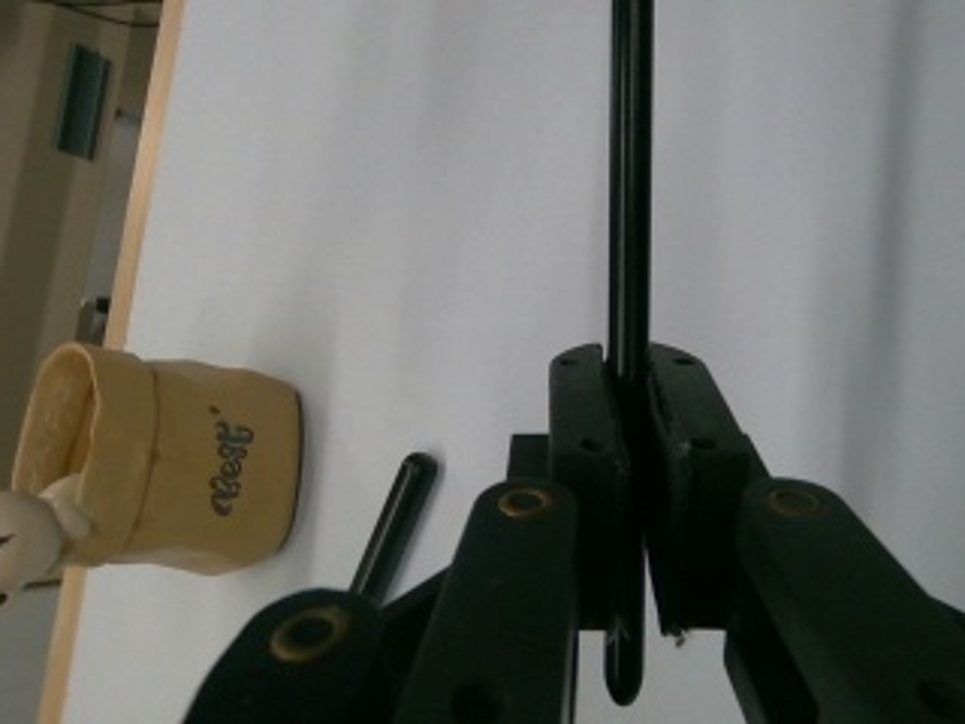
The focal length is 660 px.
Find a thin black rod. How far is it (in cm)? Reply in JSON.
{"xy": [414, 478], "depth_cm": 21.5}
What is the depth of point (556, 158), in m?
0.210
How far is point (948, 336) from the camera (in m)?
0.138
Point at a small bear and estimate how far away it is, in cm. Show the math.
Position in the image: (10, 532)
Edge pixels: (3, 493), (23, 588)
Apparent size = sqrt((23 - 3)**2 + (588 - 493)**2) = 97 px
Physical size ~ 2.9 cm
Distance from the camera = focal length * physical size / apparent size = 660 * 2.9 / 97 = 19.7 cm
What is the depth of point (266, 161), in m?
0.321
